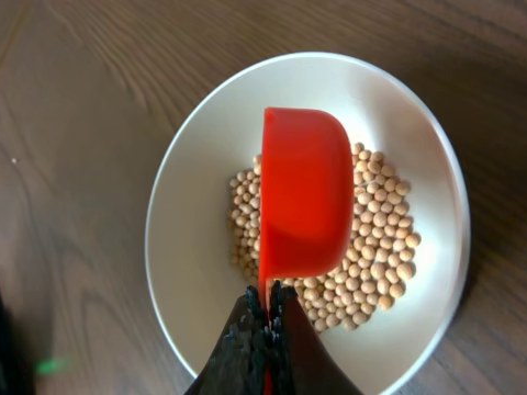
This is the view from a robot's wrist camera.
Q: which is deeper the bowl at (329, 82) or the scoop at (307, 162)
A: the bowl
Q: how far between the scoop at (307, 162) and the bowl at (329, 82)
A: about 9.0 centimeters
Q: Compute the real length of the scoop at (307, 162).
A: about 5.2 centimeters
